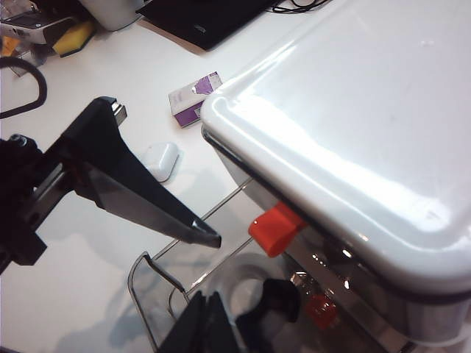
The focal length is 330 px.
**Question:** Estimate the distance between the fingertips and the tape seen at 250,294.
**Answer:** About 6.2 inches.

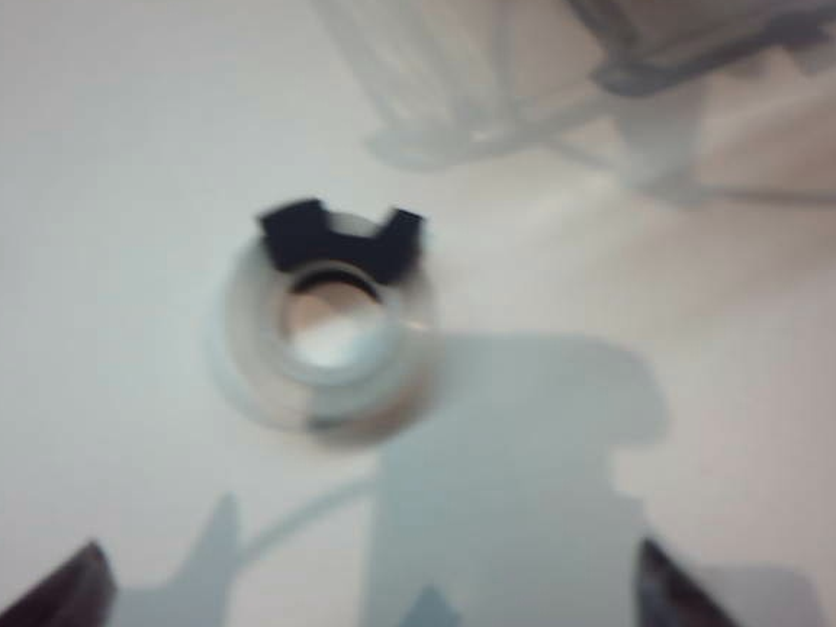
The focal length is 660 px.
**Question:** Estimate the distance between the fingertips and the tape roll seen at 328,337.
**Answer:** About 3.1 inches.

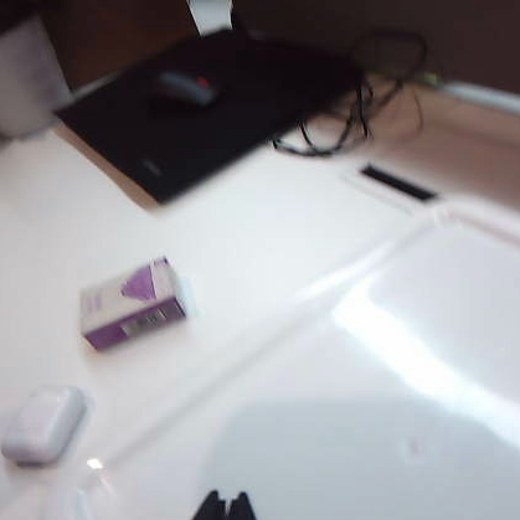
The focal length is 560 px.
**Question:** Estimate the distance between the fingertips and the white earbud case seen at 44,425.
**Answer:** About 12.4 inches.

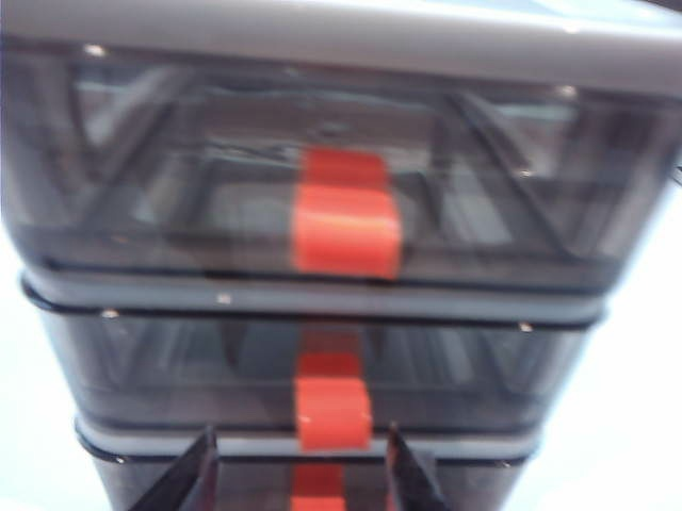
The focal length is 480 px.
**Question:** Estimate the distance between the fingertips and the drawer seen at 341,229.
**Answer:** About 1.8 inches.

